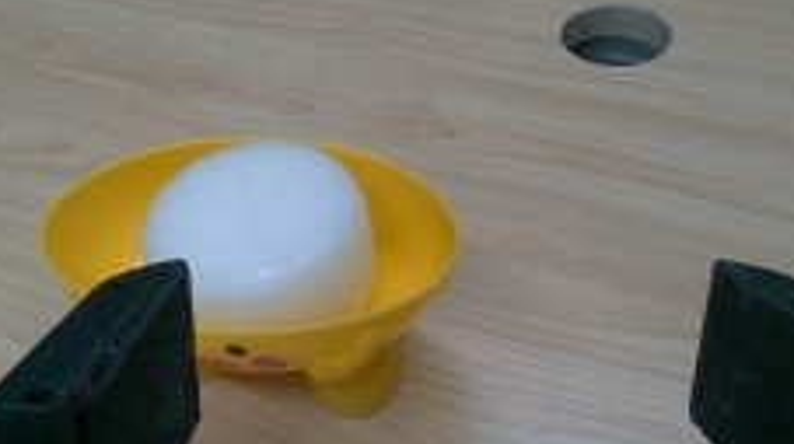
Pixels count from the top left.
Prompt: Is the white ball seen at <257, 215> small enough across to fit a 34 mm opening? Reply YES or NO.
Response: NO

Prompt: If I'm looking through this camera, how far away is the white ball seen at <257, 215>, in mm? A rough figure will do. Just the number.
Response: 210

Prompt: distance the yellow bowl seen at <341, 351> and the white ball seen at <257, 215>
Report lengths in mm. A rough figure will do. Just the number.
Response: 44

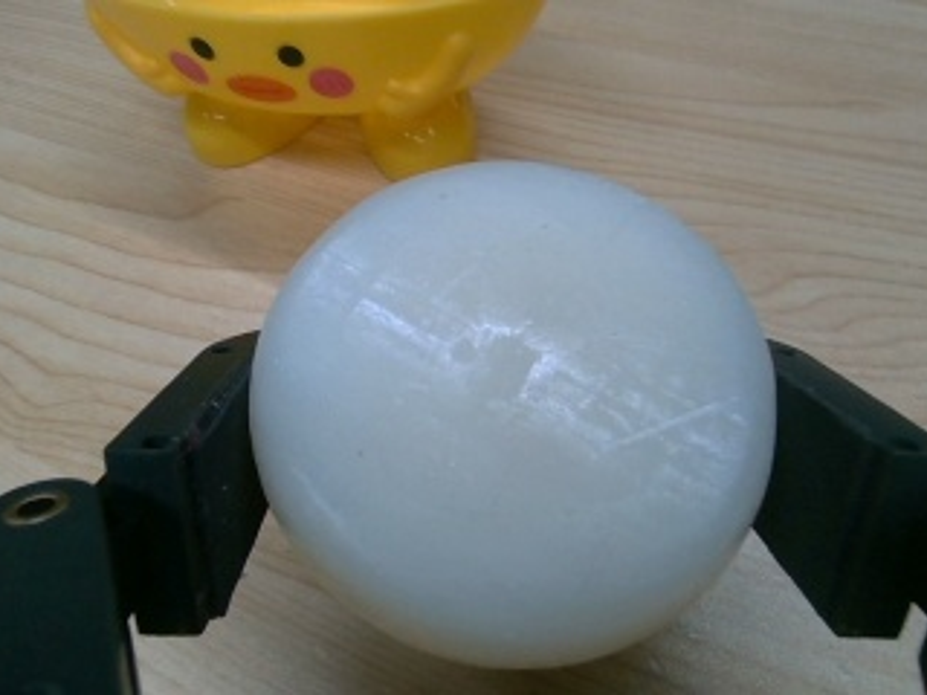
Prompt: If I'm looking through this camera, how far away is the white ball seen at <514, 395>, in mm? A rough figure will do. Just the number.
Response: 69

